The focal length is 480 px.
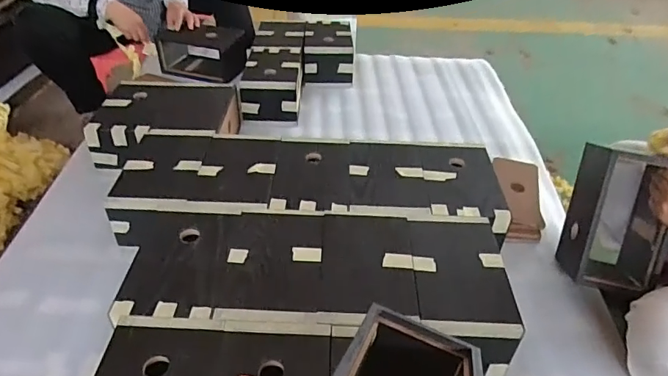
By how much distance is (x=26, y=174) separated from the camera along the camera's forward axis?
1.266 meters

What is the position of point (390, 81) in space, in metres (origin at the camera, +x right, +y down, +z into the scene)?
(0.170, -0.324, 1.454)

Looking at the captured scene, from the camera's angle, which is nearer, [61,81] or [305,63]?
[305,63]

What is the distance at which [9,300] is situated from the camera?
2.425ft

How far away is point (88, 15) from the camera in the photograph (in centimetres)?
145.6

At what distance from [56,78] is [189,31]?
0.459m

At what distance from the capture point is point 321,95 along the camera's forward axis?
4.486ft

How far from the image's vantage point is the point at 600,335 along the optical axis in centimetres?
77.0

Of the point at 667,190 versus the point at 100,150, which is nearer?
the point at 667,190

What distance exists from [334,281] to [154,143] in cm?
49.1

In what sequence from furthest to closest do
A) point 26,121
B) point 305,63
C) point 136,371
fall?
point 26,121 > point 305,63 > point 136,371

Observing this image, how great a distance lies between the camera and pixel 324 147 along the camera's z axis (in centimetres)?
95.1

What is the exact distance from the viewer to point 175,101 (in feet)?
3.717

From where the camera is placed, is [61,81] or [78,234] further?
[61,81]

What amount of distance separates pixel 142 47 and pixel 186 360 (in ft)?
4.139

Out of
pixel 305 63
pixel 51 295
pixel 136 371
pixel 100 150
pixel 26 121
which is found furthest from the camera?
pixel 26 121

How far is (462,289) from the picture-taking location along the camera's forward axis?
0.677 metres

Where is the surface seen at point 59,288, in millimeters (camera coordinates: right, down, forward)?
(-441, 162, 773)

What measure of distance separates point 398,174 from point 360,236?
194mm

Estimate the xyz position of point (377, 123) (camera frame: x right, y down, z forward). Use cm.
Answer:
(11.4, -16.9, 125.1)

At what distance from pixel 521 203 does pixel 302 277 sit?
1.775ft

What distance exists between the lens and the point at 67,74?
1524 millimetres

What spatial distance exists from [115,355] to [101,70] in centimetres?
172.7
